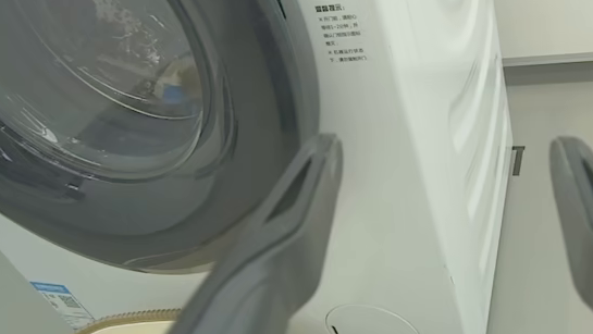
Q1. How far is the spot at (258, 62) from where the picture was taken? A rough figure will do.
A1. Looks like 36 cm.

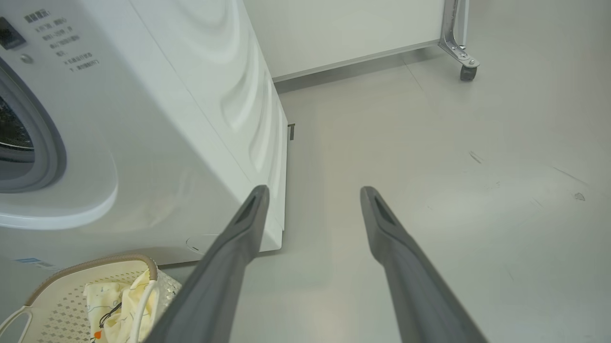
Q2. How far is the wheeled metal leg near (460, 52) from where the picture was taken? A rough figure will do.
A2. Looks like 69 cm.

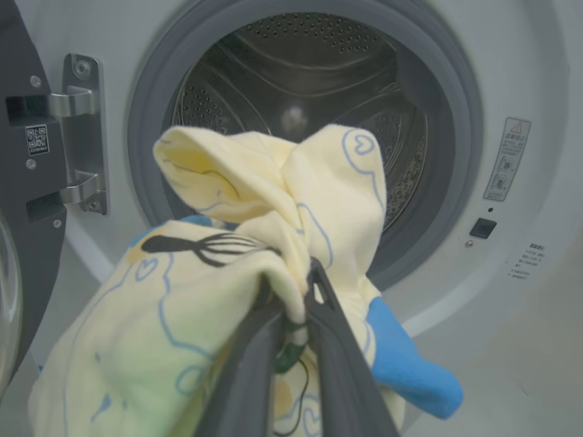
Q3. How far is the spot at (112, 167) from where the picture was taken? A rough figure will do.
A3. Looks like 24 cm.

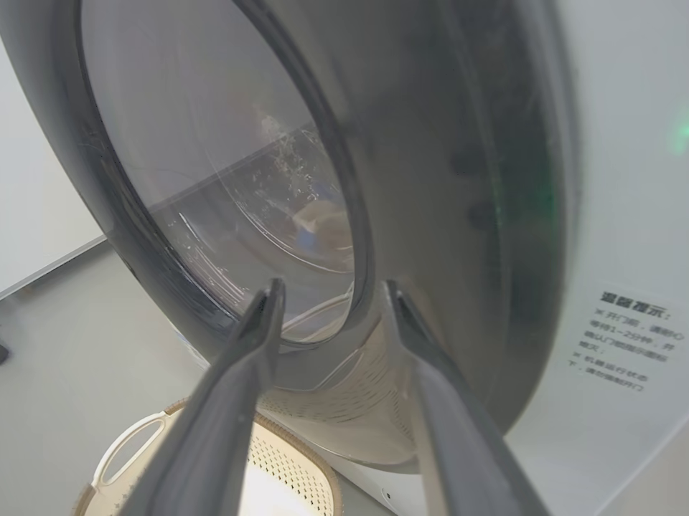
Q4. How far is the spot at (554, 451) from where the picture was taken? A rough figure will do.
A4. Looks like 18 cm.

